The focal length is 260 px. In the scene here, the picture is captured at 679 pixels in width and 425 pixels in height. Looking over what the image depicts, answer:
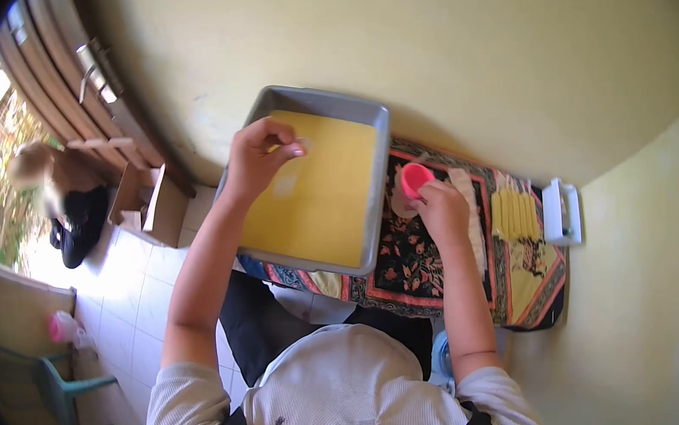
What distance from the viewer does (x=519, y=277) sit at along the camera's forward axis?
1.955ft

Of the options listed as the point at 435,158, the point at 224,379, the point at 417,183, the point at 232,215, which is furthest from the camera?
the point at 224,379

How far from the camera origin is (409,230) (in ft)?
1.979

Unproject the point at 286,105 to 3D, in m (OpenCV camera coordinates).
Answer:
(-0.131, -0.261, 0.596)

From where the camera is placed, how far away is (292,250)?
1.758 ft

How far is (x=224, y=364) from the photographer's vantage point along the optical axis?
96.1cm

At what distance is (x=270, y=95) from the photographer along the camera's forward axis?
563 mm

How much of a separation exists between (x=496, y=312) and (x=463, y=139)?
0.480 m

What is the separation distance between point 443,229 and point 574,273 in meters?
0.645

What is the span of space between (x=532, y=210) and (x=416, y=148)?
1.363 feet

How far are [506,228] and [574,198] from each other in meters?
0.336

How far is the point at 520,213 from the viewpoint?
0.640 m

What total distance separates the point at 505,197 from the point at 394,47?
0.534 m

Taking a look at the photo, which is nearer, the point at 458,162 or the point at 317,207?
the point at 317,207

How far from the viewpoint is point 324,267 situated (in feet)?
1.407

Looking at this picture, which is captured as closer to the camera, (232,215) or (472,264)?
(232,215)

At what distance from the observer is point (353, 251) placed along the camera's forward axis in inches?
20.53

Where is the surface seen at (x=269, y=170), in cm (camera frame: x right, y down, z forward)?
(-9.7, -5.8, 35.0)

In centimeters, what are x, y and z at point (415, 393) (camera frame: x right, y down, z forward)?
(10.1, 25.0, 29.1)

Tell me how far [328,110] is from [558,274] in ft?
2.812

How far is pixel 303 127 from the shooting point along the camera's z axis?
61.7 cm

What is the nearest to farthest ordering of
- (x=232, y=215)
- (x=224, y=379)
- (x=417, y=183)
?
(x=232, y=215) → (x=417, y=183) → (x=224, y=379)

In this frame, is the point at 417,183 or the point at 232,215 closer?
the point at 232,215
